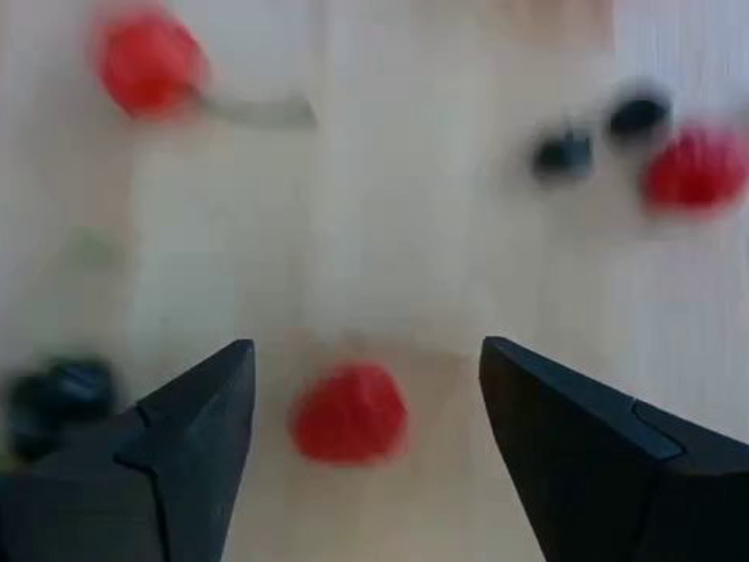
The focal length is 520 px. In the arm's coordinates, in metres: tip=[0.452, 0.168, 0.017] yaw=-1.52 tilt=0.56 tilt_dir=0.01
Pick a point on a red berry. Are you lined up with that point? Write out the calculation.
Red berry: pixel (347, 412)
Where the gripper would land: (374, 370)
Error right in the image ≈ -0.007 m
Error up in the image ≈ -0.010 m
Image right, in the arm's axes = (cos(yaw), sin(yaw)) = (cos(-1.52), sin(-1.52)) = (0.051, -0.999)
Image up, in the arm's axes = (-sin(yaw), cos(yaw)) = (0.999, 0.051)
Move = error right × image right + error up × image up = -0.007 × (0.051, -0.999) + (-0.010) × (0.999, 0.051) = (-0.010, 0.006) m
Target = tip + move = (0.452, 0.168) + (-0.010, 0.006) = (0.442, 0.174) m
Length of the move = √((-0.010)² + 0.006²) = 0.012 m
Lined up (within 0.02 m)? 0.012 < 0.02, so yes
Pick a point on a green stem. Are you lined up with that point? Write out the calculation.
Green stem: pixel (259, 113)
Where the gripper would land: (374, 370)
Error right in the image ≈ -0.030 m
Error up in the image ≈ 0.071 m
Image right, in the arm's axes = (cos(yaw), sin(yaw)) = (cos(-1.52), sin(-1.52)) = (0.051, -0.999)
Image up, in the arm's axes = (-sin(yaw), cos(yaw)) = (0.999, 0.051)
Move = error right × image right + error up × image up = -0.030 × (0.051, -0.999) + 0.071 × (0.999, 0.051) = (0.069, 0.034) m
Target = tip + move = (0.452, 0.168) + (0.069, 0.034) = (0.521, 0.202) m
Length of the move = √(0.069² + 0.034²) = 0.077 m
Lined up (within 0.02 m)? 0.077 ≥ 0.02, so no
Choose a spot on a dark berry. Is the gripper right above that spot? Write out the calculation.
Dark berry: pixel (60, 391)
Where the gripper would land: (374, 370)
Error right in the image ≈ -0.068 m
Error up in the image ≈ -0.006 m
Image right, in the arm's axes = (cos(yaw), sin(yaw)) = (cos(-1.52), sin(-1.52)) = (0.051, -0.999)
Image up, in the arm's axes = (-sin(yaw), cos(yaw)) = (0.999, 0.051)
Move = error right × image right + error up × image up = -0.068 × (0.051, -0.999) + (-0.006) × (0.999, 0.051) = (-0.009, 0.068) m
Target = tip + move = (0.452, 0.168) + (-0.009, 0.068) = (0.443, 0.236) m
Length of the move = √((-0.009)² + 0.068²) = 0.069 m
Lined up (within 0.02 m)? 0.069 ≥ 0.02, so no
